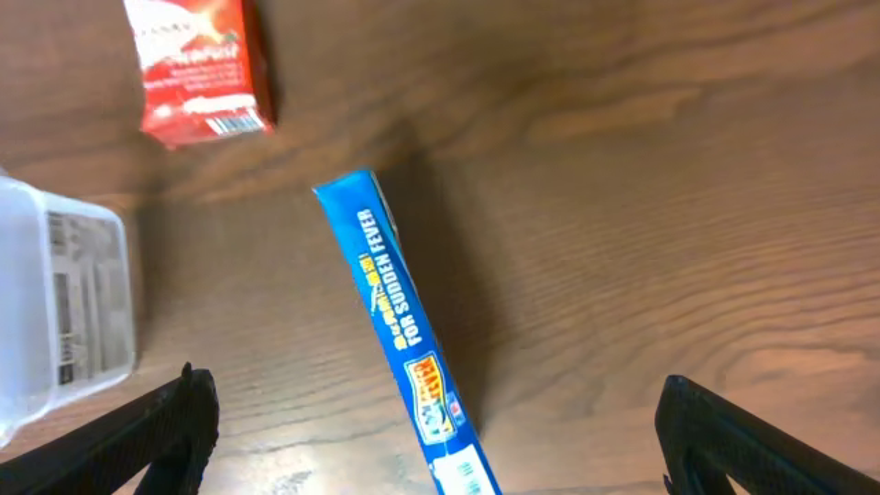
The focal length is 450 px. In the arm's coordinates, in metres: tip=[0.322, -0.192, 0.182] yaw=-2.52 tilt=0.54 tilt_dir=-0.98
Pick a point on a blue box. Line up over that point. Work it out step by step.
Blue box: at (400, 330)
Going straight down, the gripper lands at: (432, 354)
Error right in the image: about -0.013 m
Error up in the image: about 0.009 m
Image right, in the arm's axes = (cos(yaw), sin(yaw)) = (cos(-2.52), sin(-2.52)) = (-0.813, -0.582)
Image up, in the arm's axes = (-sin(yaw), cos(yaw)) = (0.582, -0.813)
Move = error right * image right + error up * image up = -0.013 * (-0.813, -0.582) + 0.009 * (0.582, -0.813) = (0.016, 0.000) m
Target = tip + move = (0.322, -0.192) + (0.016, 0.000) = (0.338, -0.192) m
Distance to move = sqrt(0.016^2 + 0.000^2) = 0.016 m
Lined up before the move (within 0.02 m)? 0.016 < 0.02, so yes
